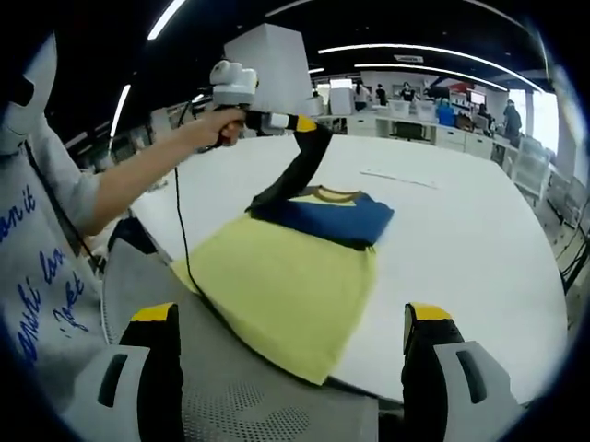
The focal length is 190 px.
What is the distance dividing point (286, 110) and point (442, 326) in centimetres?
320.0

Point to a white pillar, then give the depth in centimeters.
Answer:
(267, 55), 216.7 centimeters

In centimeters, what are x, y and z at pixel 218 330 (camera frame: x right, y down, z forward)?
(-11.0, 16.4, 24.9)

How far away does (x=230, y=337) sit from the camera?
23.8 cm

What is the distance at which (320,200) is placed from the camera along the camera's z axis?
1.668 ft

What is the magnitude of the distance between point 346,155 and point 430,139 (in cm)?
236.4

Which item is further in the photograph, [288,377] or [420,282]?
[420,282]

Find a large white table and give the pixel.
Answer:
[479,239]

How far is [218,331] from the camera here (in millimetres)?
246

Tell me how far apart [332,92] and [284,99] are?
832mm

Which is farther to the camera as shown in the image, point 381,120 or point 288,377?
point 381,120

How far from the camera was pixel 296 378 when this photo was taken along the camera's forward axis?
0.591ft

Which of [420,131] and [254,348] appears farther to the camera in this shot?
[420,131]

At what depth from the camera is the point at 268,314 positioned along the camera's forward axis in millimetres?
262

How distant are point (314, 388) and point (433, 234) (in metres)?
0.359

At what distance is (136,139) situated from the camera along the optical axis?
387.1cm

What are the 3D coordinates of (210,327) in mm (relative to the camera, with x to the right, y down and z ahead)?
(-126, 164, 253)

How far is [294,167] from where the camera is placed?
0.376 m

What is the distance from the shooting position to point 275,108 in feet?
8.807
